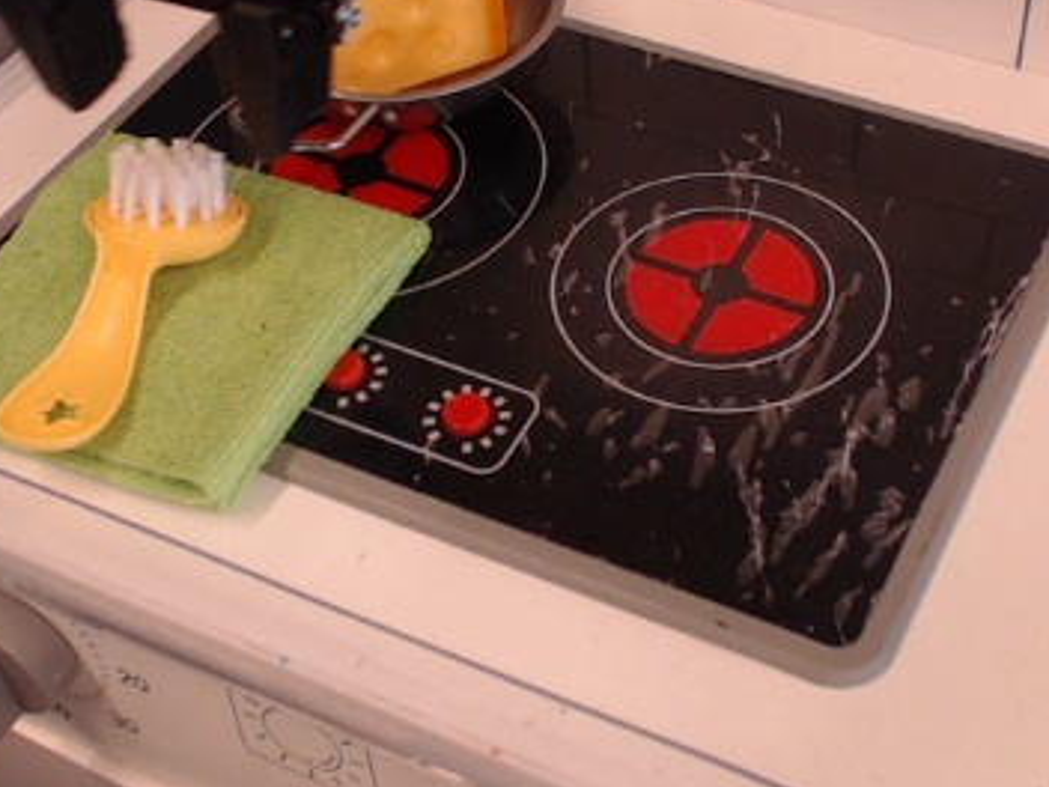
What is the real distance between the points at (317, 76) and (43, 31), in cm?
6.6
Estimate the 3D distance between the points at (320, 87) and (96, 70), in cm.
6.1
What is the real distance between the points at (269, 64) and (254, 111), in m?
0.02
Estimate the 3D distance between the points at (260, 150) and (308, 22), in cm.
4.2
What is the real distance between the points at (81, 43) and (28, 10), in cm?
2.3
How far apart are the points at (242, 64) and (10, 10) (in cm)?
6.3
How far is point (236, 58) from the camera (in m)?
0.42
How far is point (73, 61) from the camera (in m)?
0.45
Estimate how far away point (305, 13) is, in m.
0.41
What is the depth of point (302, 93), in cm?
44.9
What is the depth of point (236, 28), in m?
0.41
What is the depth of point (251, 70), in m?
0.42
